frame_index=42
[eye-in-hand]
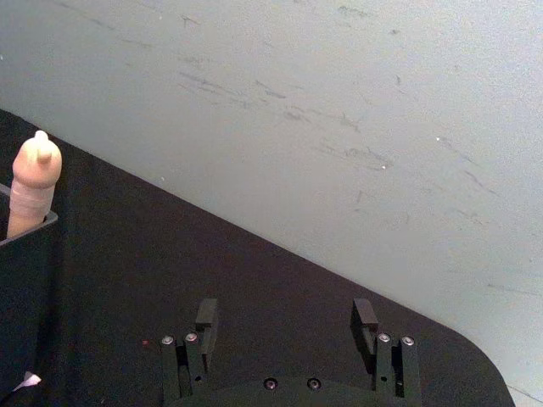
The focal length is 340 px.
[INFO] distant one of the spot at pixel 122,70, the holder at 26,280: the spot at pixel 122,70
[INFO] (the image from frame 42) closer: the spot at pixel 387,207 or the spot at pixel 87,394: the spot at pixel 87,394
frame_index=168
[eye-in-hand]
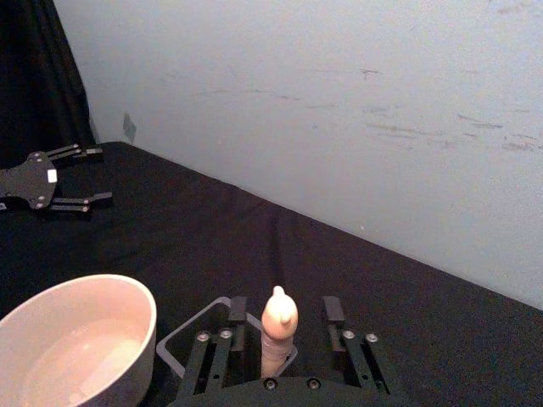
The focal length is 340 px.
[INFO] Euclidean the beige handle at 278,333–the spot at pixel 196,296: 24.0 centimetres
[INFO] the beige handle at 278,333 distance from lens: 15.8 centimetres
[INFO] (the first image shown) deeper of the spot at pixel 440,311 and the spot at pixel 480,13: the spot at pixel 440,311
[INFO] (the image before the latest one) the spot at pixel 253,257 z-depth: 40.4 centimetres
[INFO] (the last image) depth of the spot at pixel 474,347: 31.0 centimetres
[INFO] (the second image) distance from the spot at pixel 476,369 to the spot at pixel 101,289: 34.8 centimetres
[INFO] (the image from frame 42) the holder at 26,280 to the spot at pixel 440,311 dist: 44.2 centimetres
